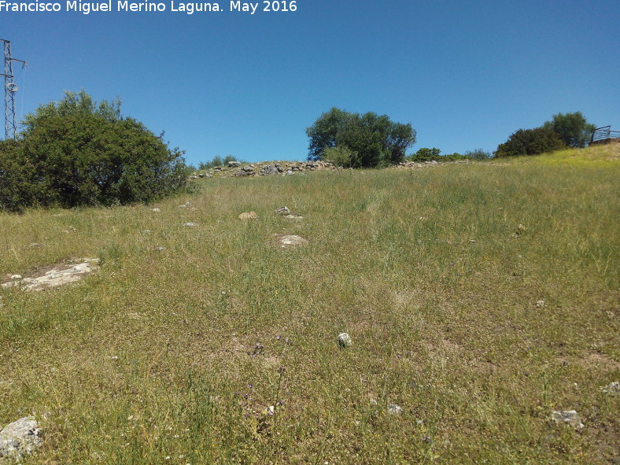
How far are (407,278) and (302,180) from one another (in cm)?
990

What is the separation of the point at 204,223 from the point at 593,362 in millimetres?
7670

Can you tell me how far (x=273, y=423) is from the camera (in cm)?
240

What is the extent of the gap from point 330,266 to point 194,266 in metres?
2.28

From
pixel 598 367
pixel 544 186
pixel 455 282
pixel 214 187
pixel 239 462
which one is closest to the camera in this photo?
pixel 239 462

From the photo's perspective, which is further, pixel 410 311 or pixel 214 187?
pixel 214 187

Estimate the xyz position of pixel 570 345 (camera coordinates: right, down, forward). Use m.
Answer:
(2.78, 1.21, 3.36)

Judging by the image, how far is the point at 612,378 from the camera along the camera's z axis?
2853 mm

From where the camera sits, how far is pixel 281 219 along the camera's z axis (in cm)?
832

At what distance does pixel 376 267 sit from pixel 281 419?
3.16 m

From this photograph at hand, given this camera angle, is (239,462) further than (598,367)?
No

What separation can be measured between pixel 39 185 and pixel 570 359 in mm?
14047

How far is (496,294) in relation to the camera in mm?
4403

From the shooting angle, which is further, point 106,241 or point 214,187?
point 214,187

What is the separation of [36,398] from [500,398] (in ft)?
12.7

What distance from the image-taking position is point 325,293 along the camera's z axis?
4446 millimetres

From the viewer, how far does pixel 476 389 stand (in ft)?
8.98

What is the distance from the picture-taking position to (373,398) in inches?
107

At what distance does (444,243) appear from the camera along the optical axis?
20.4 feet

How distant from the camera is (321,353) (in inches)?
127

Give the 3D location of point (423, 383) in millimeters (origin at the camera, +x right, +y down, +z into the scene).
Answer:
(1036, 1376, 2861)

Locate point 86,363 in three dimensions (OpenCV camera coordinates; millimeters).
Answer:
(-2148, 1254, 3015)

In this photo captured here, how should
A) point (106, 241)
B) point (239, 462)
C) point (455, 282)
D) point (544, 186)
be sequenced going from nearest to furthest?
point (239, 462), point (455, 282), point (106, 241), point (544, 186)
